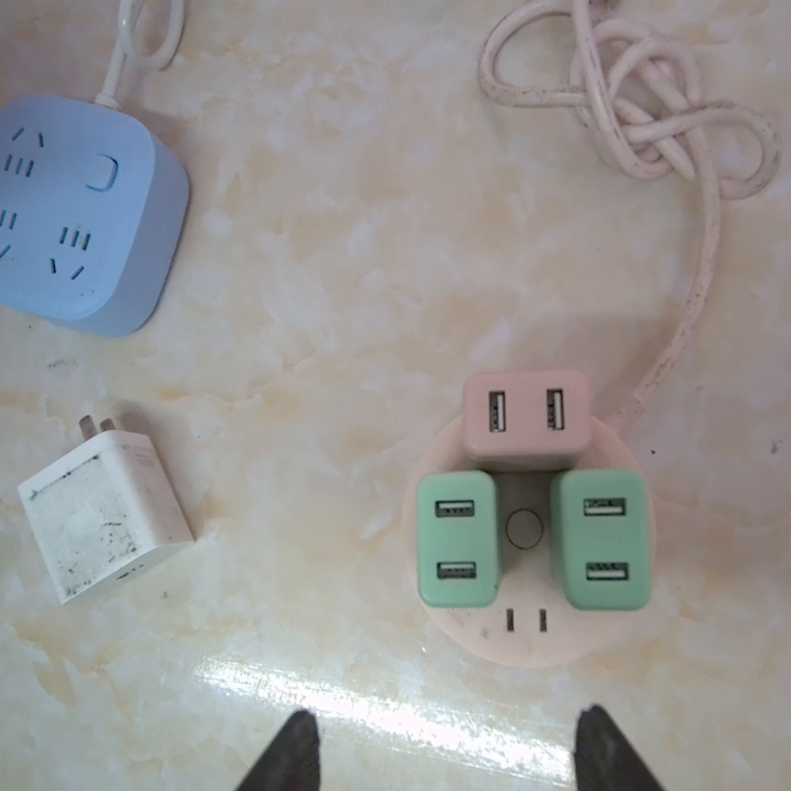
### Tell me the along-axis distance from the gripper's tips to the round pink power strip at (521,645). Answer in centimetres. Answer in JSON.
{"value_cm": 8.3}

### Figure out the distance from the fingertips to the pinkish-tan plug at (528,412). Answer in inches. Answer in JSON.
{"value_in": 3.7}

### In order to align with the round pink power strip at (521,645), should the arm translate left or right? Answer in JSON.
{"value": "right"}

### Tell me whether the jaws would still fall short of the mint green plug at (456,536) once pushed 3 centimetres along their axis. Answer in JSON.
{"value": true}

